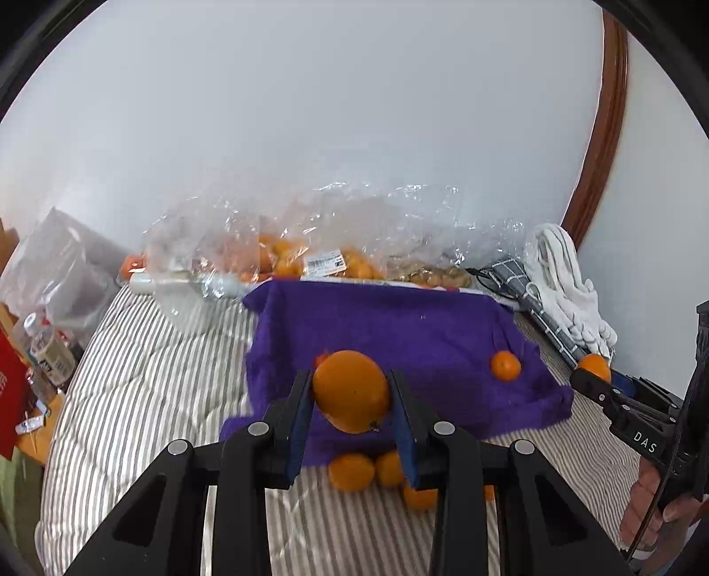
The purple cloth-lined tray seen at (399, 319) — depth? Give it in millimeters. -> 356 mm
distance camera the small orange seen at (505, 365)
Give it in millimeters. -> 282 mm
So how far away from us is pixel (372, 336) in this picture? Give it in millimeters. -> 323 mm
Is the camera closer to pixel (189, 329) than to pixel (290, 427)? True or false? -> false
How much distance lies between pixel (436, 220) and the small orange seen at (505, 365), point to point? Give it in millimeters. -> 256 mm
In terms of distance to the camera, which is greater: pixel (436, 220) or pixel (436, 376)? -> pixel (436, 220)
